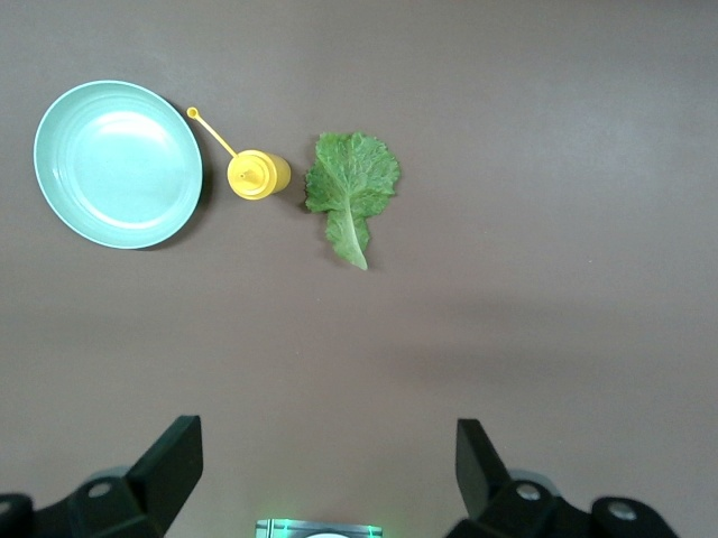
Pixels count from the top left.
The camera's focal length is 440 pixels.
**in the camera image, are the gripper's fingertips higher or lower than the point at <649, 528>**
Higher.

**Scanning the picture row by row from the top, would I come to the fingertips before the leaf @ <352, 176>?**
No.

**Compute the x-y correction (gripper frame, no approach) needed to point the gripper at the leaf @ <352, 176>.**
Right by 0.1 inches, up by 5.2 inches.

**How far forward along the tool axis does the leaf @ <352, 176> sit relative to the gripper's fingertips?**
Approximately 15.6 inches.

